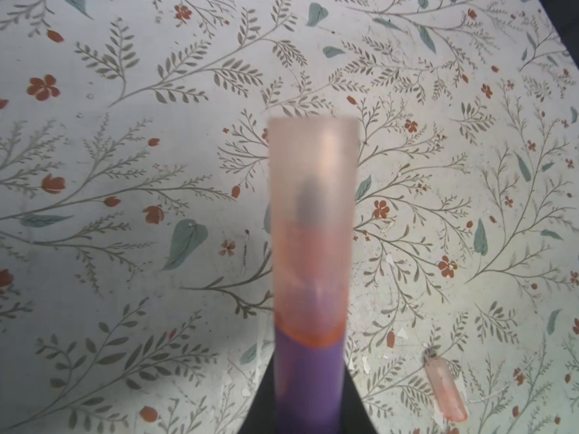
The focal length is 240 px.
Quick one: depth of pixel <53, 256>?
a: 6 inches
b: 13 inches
a
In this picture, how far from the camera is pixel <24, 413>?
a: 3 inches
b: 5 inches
b
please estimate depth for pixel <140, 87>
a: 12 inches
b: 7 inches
b
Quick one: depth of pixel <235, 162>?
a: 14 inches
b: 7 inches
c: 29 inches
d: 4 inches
b
